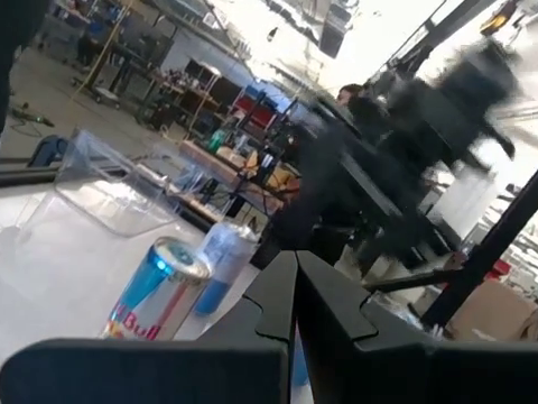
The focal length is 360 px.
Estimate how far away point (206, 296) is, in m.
0.469
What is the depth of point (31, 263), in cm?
36.5
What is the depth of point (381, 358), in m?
0.049
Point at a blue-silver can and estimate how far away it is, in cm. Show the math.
Position in the image: (172, 275)
Edges: (130, 280), (187, 315)
Apparent size = sqrt((187 - 130)^2 + (315 - 280)^2) = 67 px
Real size: about 5.0 cm
Depth = focal length * real size / apparent size = 360 * 5.0 / 67 = 26.9 cm
